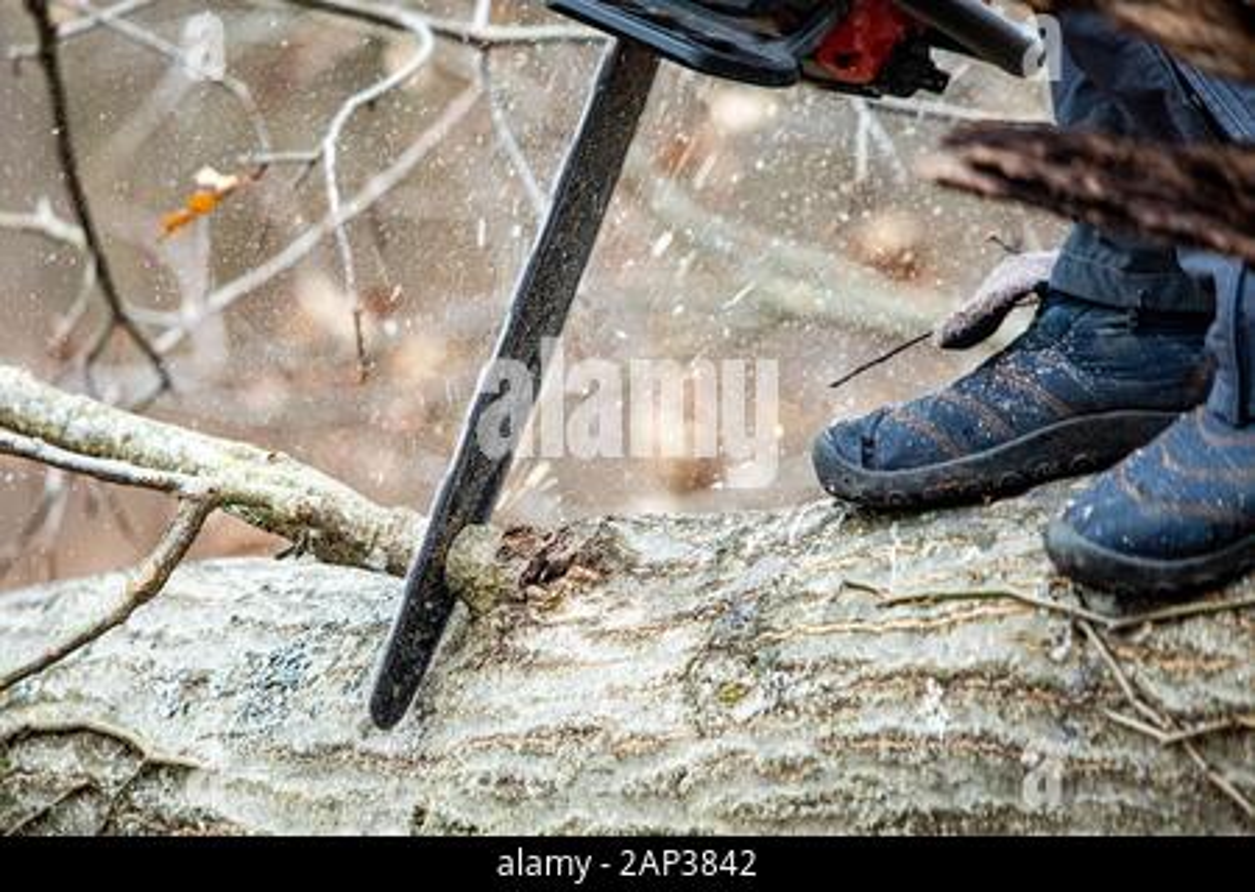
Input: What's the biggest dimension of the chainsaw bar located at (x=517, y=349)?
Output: Around 0.5 m.
